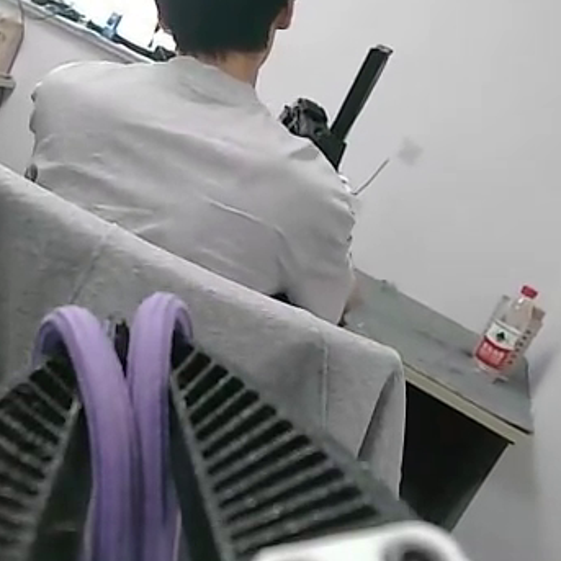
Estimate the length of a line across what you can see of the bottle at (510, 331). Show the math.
Real size ≈ 9.3 cm
Edges: (493, 319), (528, 343)
Size in the image = sqrt((528 - 493)^2 + (343 - 319)^2) = 42 px
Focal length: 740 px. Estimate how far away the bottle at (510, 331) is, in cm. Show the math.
Depth = focal length * real size / size in the image = 740 * 9.3 / 42 = 163.9 cm
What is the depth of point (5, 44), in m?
2.572
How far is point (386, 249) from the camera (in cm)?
207.0
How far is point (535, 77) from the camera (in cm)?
190.8
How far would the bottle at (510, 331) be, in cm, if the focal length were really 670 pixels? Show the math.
Depth = focal length * real size / size in the image = 670 * 9.3 / 42 = 148.4 cm
